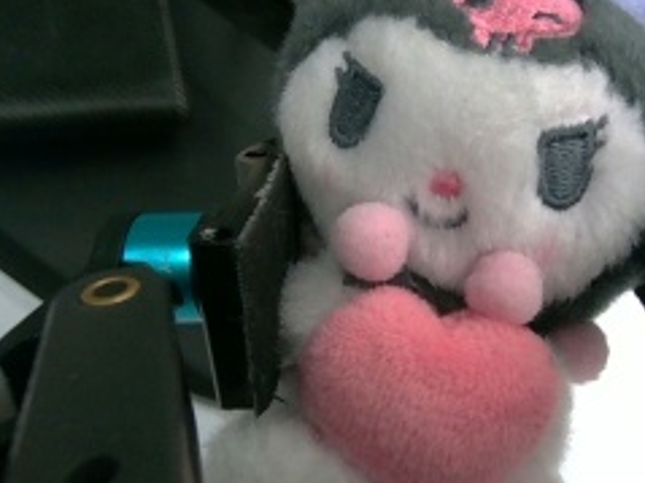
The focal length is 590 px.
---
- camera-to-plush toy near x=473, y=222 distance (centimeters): 8.4
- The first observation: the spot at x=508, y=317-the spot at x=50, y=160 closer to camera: spot at x=508, y=317
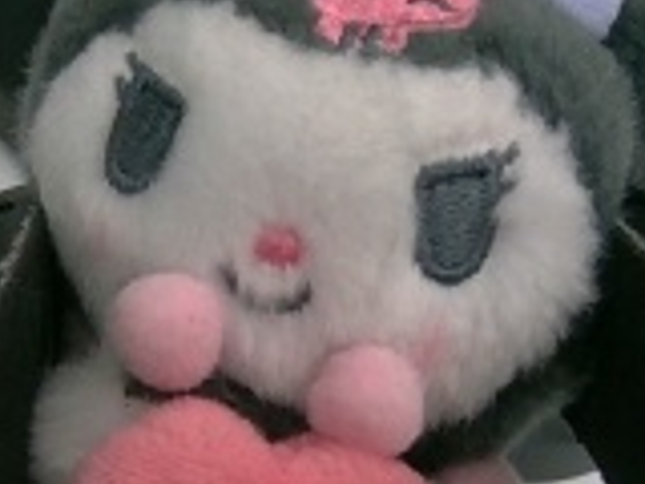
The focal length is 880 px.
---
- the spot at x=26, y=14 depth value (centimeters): 33.3
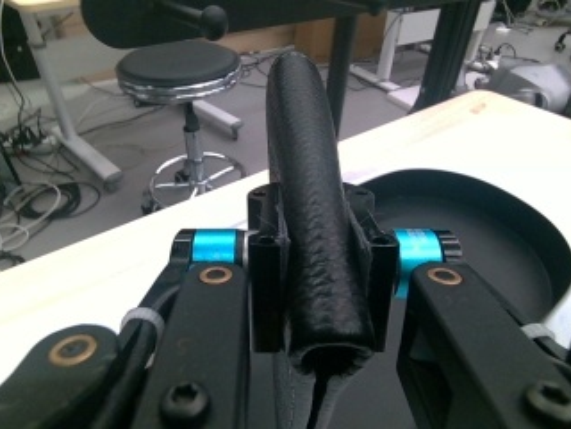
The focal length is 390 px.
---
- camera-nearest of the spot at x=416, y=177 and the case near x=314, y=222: case near x=314, y=222
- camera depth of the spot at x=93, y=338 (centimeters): 6.0
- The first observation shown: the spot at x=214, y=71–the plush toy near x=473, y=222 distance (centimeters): 19.0
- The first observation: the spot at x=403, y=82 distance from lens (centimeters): 8.3
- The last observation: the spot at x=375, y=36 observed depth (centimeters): 249.7
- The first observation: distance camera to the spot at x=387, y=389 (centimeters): 7.7
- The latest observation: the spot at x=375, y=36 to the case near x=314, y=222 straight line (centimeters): 271.8
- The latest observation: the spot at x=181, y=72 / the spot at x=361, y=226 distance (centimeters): 91.5
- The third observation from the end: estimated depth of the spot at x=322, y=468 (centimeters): 8.2
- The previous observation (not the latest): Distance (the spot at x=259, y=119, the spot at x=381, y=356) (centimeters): 2.7
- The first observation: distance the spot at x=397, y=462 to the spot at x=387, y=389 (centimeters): 0.9
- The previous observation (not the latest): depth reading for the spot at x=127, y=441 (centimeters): 8.2
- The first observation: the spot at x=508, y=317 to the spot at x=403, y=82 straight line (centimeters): 3.7
